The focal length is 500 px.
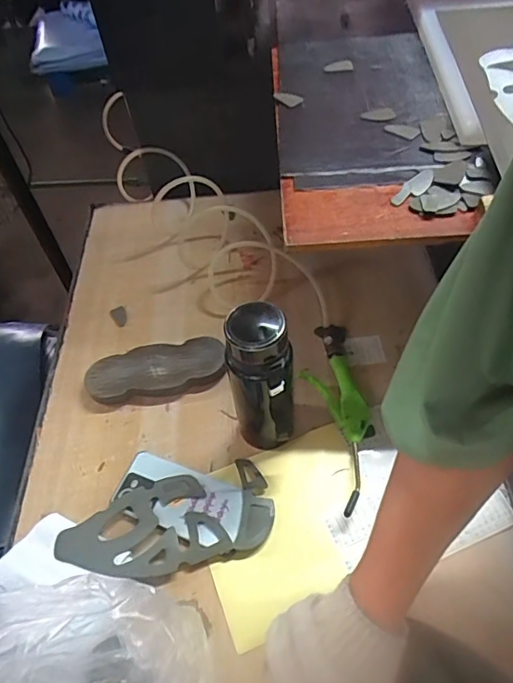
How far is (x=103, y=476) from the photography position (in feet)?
2.17

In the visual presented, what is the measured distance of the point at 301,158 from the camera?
0.60 metres

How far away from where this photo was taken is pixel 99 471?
2.187 feet

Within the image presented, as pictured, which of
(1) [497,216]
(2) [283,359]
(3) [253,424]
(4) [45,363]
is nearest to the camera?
(1) [497,216]

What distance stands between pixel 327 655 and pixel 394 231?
15.30 inches

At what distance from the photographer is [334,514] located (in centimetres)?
61.2

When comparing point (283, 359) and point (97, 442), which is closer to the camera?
point (283, 359)

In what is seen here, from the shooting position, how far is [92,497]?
2.118 feet

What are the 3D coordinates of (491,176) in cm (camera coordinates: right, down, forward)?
(25.9, -18.1, 55.5)

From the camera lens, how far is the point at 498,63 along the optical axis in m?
0.64

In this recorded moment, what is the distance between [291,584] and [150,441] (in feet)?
0.85

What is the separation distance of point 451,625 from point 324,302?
46.3 centimetres

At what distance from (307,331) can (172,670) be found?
509 millimetres

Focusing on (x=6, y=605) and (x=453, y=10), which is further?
(x=453, y=10)

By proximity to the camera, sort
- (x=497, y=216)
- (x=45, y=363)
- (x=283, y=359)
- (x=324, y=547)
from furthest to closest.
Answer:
(x=45, y=363) → (x=324, y=547) → (x=283, y=359) → (x=497, y=216)

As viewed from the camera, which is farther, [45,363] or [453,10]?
[45,363]

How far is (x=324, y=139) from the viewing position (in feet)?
2.06

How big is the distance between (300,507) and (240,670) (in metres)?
0.18

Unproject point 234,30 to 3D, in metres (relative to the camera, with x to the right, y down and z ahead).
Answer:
(-0.041, -0.583, 0.942)

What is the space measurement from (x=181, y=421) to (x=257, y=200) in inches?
19.74

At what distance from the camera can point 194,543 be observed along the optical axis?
1.939 ft

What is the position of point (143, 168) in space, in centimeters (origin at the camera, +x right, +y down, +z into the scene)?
(-22.3, -34.0, 99.0)

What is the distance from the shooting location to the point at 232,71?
842 millimetres
